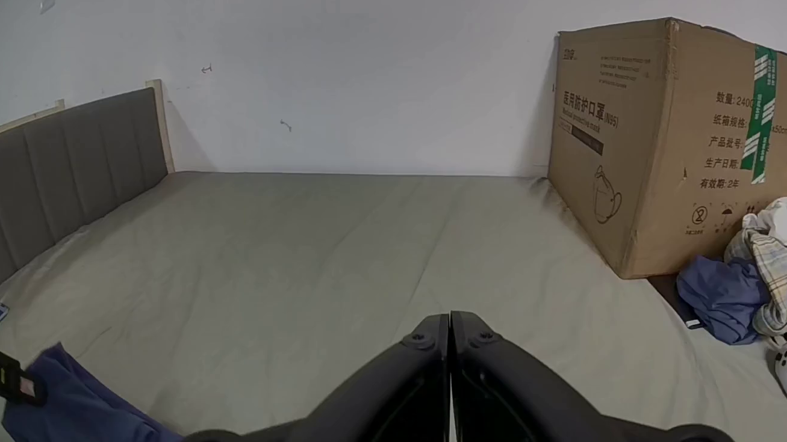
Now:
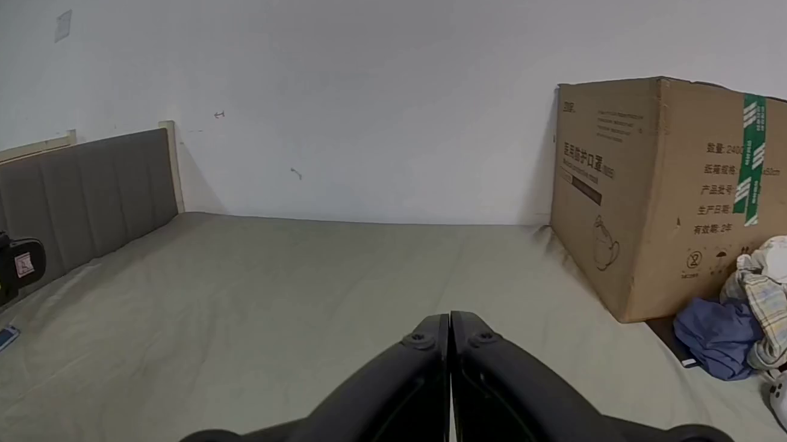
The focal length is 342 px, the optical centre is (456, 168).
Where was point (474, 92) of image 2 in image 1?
[470, 38]
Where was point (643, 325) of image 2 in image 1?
[645, 282]
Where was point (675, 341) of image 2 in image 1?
[678, 300]
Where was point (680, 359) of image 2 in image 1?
[684, 319]
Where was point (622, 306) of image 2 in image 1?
[624, 262]
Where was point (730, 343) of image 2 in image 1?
[736, 305]
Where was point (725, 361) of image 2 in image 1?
[730, 323]
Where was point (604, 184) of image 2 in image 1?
[606, 133]
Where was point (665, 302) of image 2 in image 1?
[668, 258]
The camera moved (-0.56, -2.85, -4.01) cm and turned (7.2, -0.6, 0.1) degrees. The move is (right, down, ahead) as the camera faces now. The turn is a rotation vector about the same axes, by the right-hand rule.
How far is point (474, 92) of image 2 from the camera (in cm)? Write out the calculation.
Same point in image 1: (470, 38)
Lens distortion: small
With the camera's turn undone = (470, 38) rotated by (-7.2, 0.6, -0.1) degrees = (473, 85)
Disparity in y = 85 - 92 = -7 px, too small to triangulate
Depth by eye ≈ 112.4 cm
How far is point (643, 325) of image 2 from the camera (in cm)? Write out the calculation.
Same point in image 1: (645, 282)
Lens distortion: too large to triangulate
Depth by eye ≈ 60.0 cm
